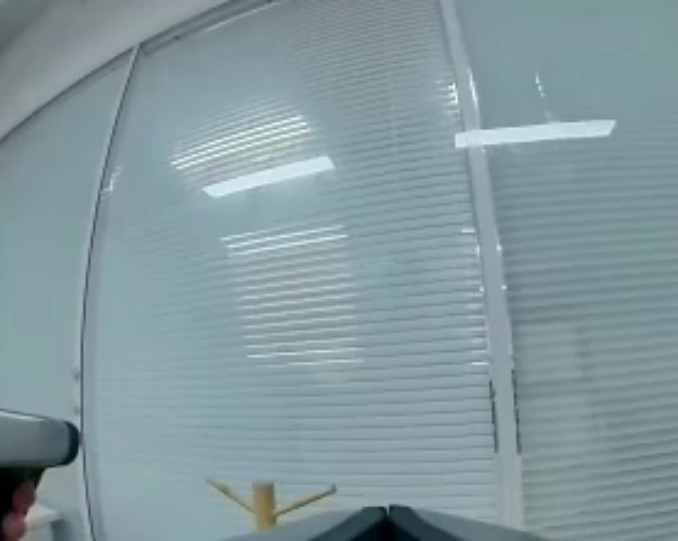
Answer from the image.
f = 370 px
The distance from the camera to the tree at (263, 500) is 0.308 meters.
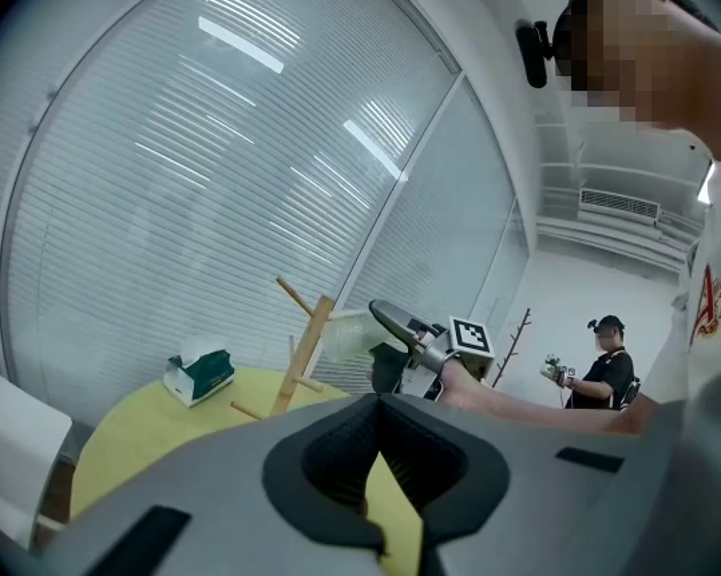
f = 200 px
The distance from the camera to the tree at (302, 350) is 0.266 meters.
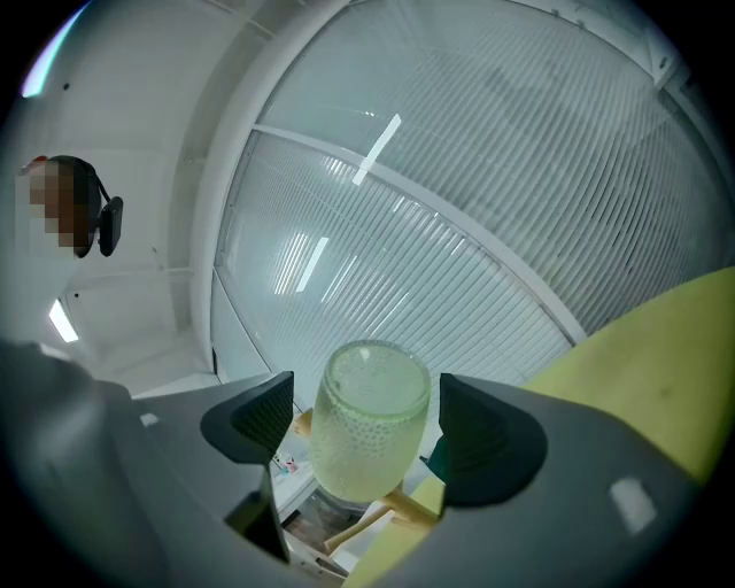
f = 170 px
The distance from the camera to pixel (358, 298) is 0.539 meters.
